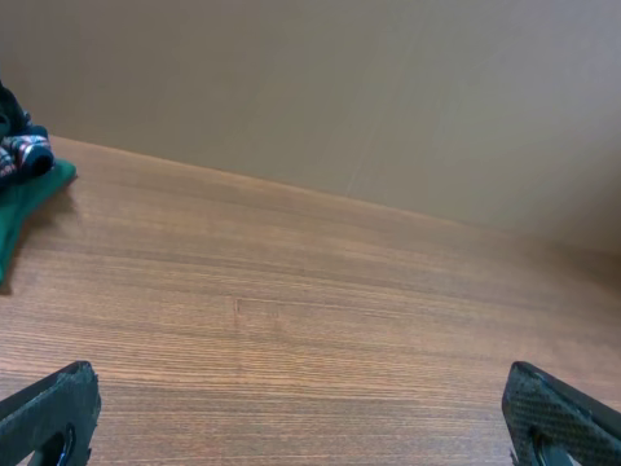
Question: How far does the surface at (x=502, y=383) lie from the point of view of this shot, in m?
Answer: 0.401

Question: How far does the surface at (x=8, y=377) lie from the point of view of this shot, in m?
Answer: 0.252

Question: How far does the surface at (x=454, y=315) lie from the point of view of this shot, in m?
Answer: 0.477

